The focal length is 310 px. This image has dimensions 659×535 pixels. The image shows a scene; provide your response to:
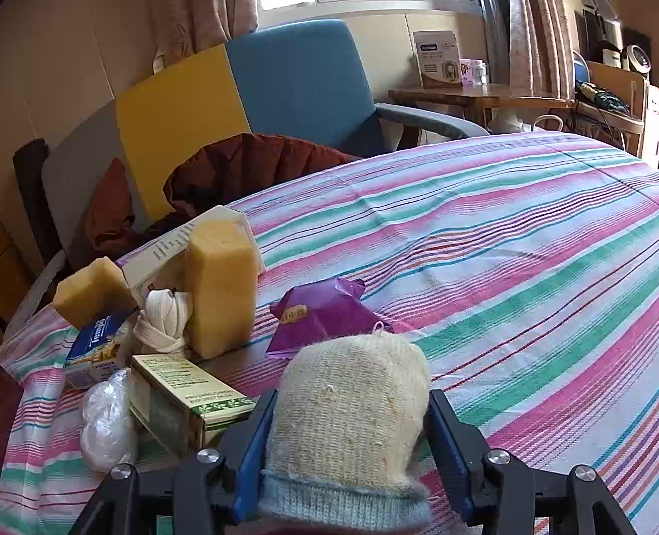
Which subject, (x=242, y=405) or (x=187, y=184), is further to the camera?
(x=187, y=184)

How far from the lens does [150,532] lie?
4.9 cm

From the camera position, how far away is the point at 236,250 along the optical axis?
0.158 meters

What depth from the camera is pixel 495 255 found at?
0.189m

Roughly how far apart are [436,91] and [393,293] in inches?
38.05

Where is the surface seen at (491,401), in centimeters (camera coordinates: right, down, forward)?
(6.9, 5.5, 11.0)

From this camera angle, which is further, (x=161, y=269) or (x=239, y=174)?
(x=239, y=174)

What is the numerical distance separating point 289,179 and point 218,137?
0.438 meters

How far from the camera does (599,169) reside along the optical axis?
0.942 ft

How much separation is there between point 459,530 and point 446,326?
102 millimetres

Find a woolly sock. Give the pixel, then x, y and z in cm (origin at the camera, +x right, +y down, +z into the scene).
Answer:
(349, 421), at (0.5, 4.4, 8.1)

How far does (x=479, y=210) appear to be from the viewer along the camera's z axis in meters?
0.240

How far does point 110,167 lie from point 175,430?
90.2 centimetres

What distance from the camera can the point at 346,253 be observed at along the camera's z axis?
0.755ft

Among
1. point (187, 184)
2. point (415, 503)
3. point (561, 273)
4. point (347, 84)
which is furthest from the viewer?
point (347, 84)

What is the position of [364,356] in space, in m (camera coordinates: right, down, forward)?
(0.011, 0.028, 0.096)

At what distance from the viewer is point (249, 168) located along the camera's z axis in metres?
0.515

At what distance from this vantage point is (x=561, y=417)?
9.1 cm
